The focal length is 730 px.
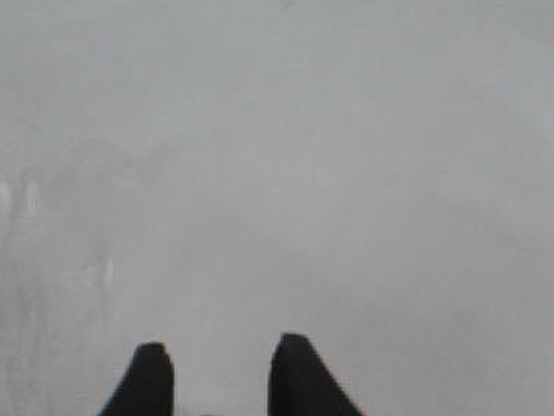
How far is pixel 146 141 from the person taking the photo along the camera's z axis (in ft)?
0.728

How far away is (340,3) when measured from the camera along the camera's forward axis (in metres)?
0.223

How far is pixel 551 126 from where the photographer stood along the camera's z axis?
7.82 inches

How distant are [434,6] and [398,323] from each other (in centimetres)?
9.2

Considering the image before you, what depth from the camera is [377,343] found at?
191mm

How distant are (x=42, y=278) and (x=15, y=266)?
0.034 ft

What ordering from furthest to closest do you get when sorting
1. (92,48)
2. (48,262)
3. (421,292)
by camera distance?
(92,48), (48,262), (421,292)

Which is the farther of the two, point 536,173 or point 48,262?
point 48,262

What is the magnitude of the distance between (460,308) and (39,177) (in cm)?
13.0

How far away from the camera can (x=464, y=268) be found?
19.2 cm

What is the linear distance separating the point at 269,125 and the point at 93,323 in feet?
0.251

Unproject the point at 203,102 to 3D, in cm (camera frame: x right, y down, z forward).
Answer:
(-2.2, -3.2, 22.2)

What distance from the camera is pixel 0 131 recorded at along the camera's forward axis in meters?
0.234

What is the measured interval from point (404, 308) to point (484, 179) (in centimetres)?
4.0

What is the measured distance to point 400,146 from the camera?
0.205 metres

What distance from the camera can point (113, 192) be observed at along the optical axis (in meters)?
0.219

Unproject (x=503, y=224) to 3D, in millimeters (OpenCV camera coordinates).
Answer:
(57, 4, 193)

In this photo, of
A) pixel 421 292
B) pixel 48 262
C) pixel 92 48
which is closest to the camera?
pixel 421 292

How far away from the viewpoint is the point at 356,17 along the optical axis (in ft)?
0.722

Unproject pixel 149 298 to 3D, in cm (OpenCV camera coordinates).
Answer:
(-3.6, 2.6, 20.7)

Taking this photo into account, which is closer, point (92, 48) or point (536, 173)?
point (536, 173)
